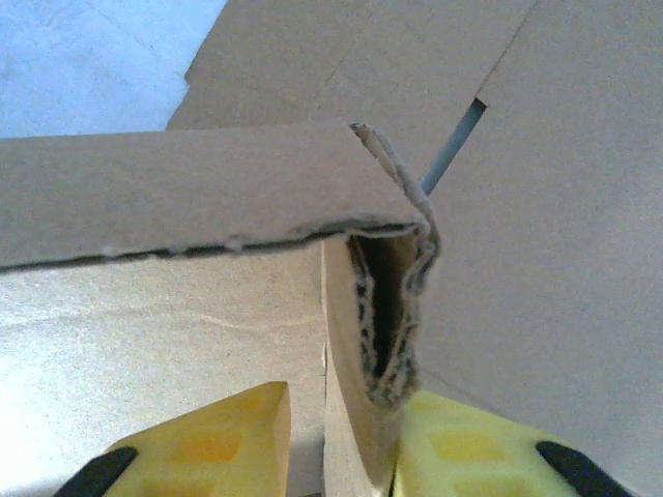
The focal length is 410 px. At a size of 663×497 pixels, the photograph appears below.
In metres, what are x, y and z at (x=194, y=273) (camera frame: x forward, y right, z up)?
(0.155, -0.051, -0.009)

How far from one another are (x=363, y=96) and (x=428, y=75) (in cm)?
2.9

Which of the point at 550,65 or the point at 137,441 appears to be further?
the point at 550,65

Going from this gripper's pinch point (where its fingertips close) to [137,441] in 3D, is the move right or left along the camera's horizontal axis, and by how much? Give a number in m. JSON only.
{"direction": "left", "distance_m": 0.033}

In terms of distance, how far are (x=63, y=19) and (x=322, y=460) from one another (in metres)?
0.213

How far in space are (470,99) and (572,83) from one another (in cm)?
4.7

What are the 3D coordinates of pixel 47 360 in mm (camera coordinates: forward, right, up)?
(161, -112, -44)

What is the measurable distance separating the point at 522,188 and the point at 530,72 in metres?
0.049

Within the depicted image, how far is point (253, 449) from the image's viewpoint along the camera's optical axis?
0.064 metres

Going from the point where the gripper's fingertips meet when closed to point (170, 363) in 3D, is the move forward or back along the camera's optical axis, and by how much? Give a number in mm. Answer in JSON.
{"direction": "forward", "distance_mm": 74}

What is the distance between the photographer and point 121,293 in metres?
0.155

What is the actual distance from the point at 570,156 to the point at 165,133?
0.570 ft

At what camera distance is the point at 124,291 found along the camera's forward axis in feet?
0.507

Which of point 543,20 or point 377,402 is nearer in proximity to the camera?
point 377,402

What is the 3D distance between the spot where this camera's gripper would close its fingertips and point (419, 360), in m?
0.107

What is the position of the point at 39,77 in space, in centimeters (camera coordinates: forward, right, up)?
(15.4, -11.0, 6.6)

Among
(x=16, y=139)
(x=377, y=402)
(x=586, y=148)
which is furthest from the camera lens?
(x=586, y=148)

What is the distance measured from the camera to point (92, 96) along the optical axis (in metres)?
0.157

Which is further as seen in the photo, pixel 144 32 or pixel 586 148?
pixel 586 148

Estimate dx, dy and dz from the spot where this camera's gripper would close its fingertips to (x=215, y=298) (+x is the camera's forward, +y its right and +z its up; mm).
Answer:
(67, -45, 16)

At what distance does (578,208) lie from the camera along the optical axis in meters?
0.186

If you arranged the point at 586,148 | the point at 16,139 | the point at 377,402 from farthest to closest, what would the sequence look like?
the point at 586,148
the point at 16,139
the point at 377,402

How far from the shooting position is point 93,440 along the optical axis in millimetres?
177

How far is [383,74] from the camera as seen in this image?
0.167 m

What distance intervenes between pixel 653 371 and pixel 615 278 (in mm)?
56

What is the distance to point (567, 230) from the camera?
187 millimetres

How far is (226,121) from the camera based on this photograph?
163 millimetres
